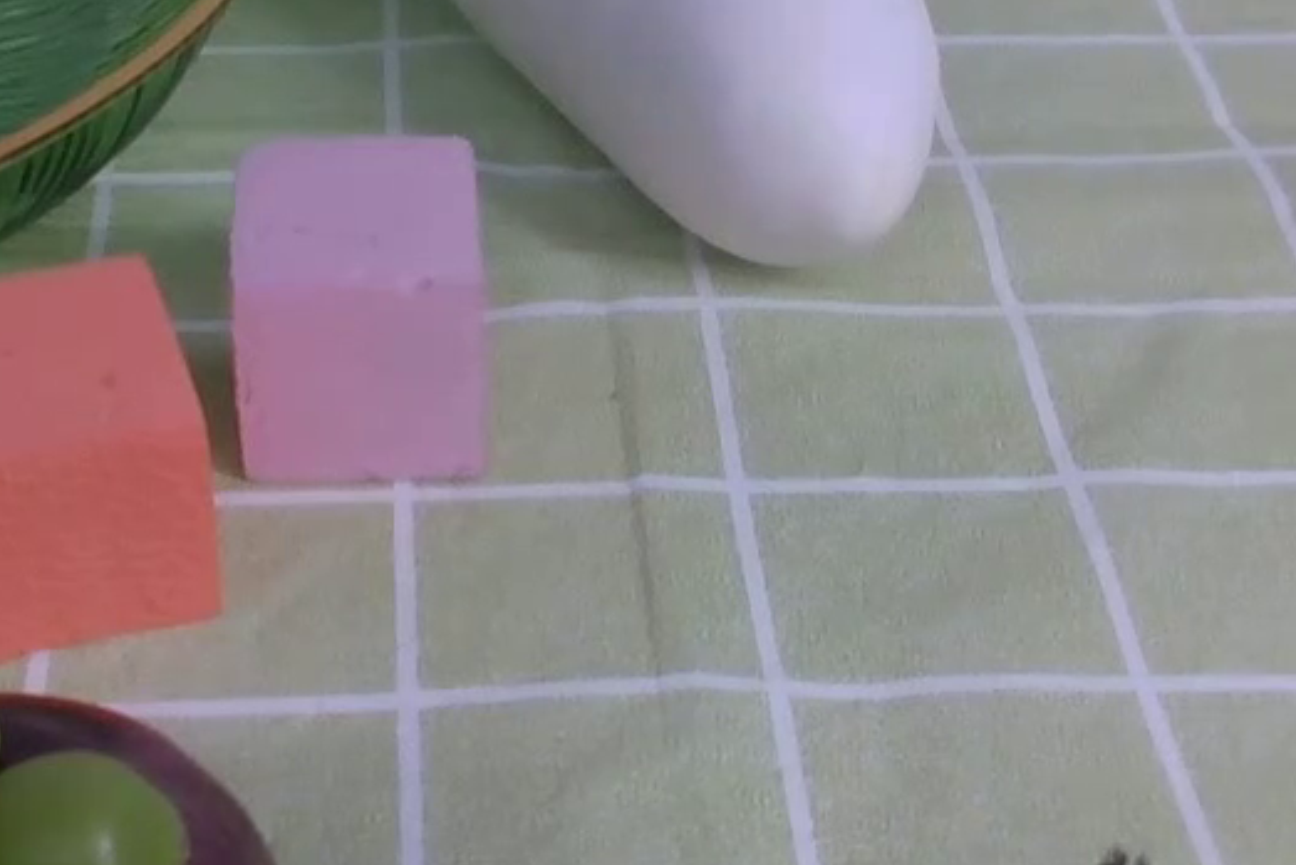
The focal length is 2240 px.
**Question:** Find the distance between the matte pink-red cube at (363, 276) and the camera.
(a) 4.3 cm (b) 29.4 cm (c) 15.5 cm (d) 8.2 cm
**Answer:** b

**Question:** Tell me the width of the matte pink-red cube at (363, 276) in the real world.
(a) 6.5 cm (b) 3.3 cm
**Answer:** b

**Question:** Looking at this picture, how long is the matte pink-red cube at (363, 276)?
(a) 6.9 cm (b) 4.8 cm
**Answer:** b

